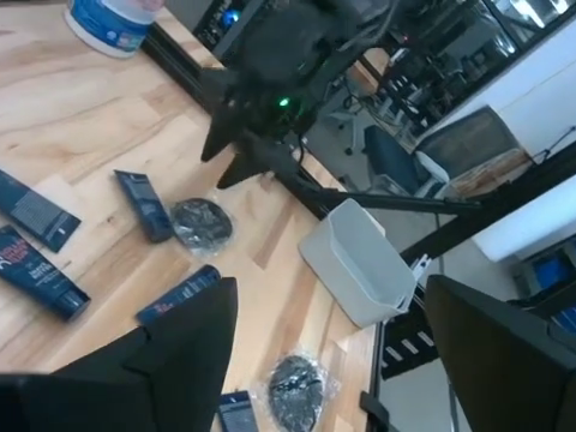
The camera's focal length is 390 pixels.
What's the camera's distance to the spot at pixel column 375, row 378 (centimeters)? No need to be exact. 59
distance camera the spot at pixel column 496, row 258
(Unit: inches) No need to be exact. 178
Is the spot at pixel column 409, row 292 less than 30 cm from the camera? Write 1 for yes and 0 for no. 0
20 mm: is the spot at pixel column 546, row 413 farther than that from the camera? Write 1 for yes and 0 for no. 1
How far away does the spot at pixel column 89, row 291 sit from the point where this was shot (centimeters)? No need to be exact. 38
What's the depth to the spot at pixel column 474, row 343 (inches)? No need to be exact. 3
